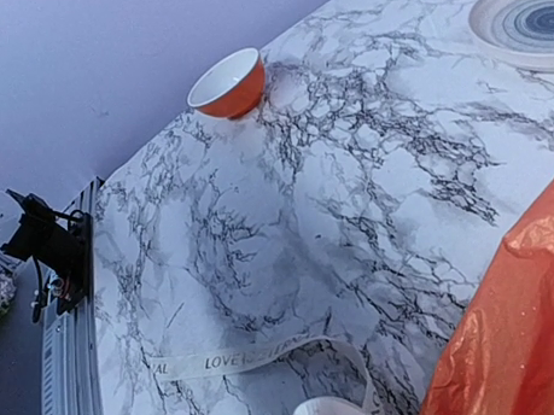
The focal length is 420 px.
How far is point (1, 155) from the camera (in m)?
0.618
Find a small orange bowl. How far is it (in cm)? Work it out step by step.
Pixel: (241, 87)
Opposite edges: (198, 110), (264, 66)
Size in the image = √((264 − 198)² + (110 − 66)²) = 79 px
Actual size ≈ 10.1 cm
Depth = focal length × actual size / size in the image = 420 × 10.1 / 79 = 53.7 cm
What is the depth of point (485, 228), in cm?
27.2
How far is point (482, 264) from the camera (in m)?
0.259
